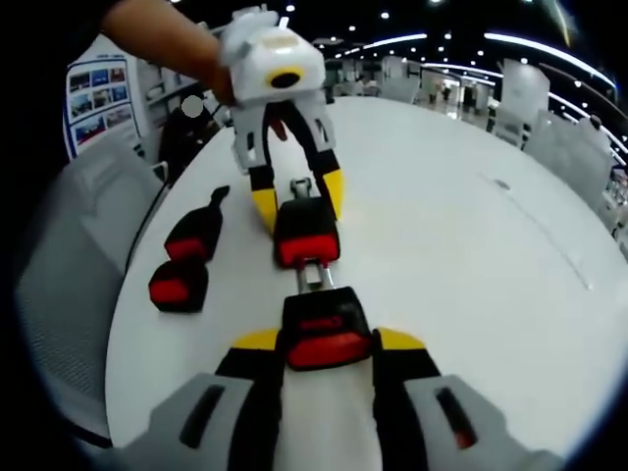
between the point at (414, 140) and the point at (159, 144) which is further from camera
Reply in plain English.
My answer is the point at (159, 144).
Measure the straight-line distance from the point at (470, 159) to the point at (175, 207). Reply in plain English.
I'd say 59.8 centimetres.
Which is the more distant of the point at (205, 379) and the point at (220, 147)? Reply in plain English.
It would be the point at (220, 147).
